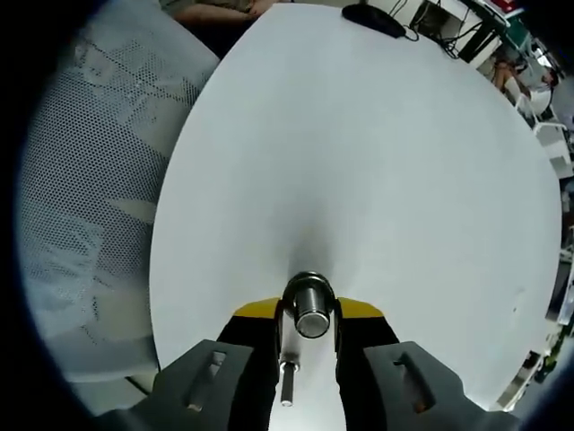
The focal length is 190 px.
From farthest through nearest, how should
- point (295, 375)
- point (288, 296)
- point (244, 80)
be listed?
point (244, 80), point (295, 375), point (288, 296)

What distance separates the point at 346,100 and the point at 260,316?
202 millimetres

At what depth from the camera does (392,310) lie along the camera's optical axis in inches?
6.07

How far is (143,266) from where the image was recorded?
0.169 meters

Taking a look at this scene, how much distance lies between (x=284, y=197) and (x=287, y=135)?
5.9 cm

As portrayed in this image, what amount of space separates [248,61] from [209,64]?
59mm

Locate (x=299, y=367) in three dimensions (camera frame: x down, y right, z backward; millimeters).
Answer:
(149, -2, -141)

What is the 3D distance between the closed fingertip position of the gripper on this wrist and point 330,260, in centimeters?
3.7

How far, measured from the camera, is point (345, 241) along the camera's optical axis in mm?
159

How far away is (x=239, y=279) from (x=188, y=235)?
0.214ft

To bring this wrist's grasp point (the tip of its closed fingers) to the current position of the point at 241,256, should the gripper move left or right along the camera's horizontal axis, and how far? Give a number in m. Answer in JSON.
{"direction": "left", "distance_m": 0.064}

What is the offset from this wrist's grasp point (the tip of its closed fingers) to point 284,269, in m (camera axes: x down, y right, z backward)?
(-0.009, -0.026, -0.029)

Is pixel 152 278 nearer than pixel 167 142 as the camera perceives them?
Yes

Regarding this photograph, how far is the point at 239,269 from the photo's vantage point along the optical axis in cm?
15.7

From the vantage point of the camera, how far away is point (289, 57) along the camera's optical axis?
0.571ft

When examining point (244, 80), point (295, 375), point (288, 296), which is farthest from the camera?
point (244, 80)

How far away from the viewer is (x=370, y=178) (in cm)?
16.3

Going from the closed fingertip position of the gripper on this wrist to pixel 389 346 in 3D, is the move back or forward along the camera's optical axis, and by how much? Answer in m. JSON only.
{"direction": "back", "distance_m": 0.074}

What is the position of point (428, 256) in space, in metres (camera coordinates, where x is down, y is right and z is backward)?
(0.042, 0.128, -0.158)

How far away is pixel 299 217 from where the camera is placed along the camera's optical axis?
6.30 inches

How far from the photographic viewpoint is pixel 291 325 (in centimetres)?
15.3

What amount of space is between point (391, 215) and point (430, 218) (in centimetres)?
4.8

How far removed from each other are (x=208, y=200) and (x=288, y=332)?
0.474ft

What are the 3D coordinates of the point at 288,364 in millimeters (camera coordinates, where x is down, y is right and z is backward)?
(138, -12, -136)

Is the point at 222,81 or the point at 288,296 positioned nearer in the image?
the point at 288,296

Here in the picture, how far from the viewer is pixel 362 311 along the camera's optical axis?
8.5 cm
